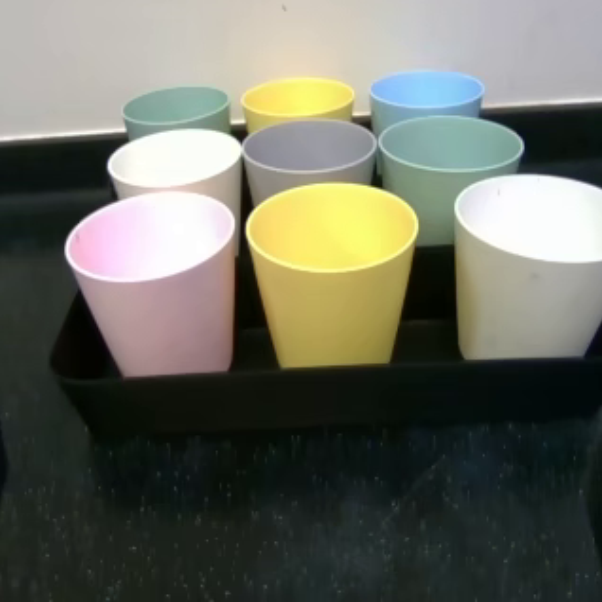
Operator: is the yellow cup at <334, 231> over 0.1 metres wide
Robot: no
Operator: How far off is the black tray at <434, 387> from the white cup at <548, 230>?
Robot: 0.093 metres
Operator: how wide the pink cup at <152, 245> is?
Robot: 0.065 metres
Operator: What's the length of the vector from the pink cup at <152, 245> to the yellow cup at <334, 231>?
Robot: 0.090 metres
